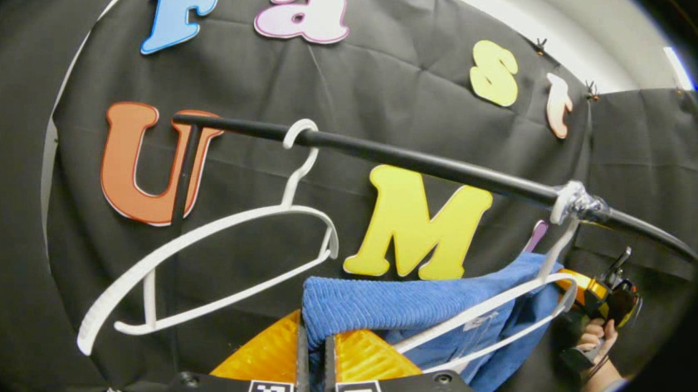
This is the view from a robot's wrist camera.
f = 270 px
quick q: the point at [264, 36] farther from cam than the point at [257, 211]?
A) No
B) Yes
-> B
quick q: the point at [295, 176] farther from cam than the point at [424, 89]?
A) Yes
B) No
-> B
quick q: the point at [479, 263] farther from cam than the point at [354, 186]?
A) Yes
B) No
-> A
